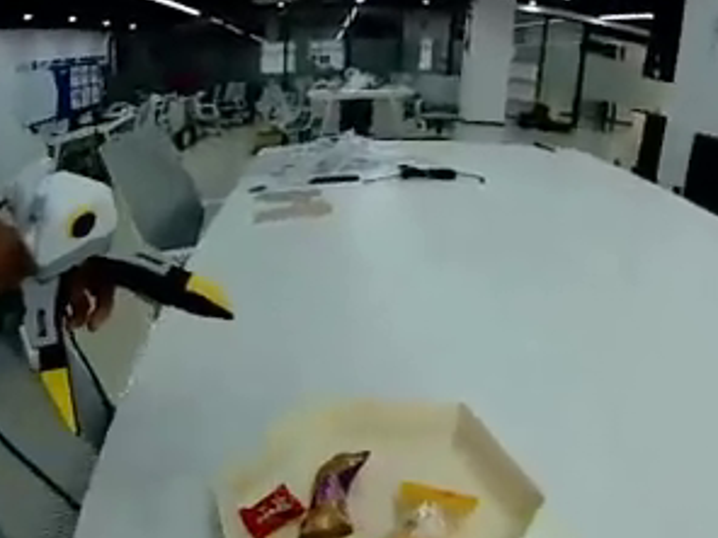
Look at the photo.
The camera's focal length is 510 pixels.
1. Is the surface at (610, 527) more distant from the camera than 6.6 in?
Yes
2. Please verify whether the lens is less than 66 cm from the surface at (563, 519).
Yes
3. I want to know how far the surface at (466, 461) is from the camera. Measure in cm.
The surface at (466, 461) sits about 35.3 cm away.
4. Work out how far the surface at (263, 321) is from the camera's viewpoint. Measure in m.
0.595 m, roughly.
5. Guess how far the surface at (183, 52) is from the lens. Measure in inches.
Looks like 264.3 in.
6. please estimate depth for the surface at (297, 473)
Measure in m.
Its depth is about 0.355 m.
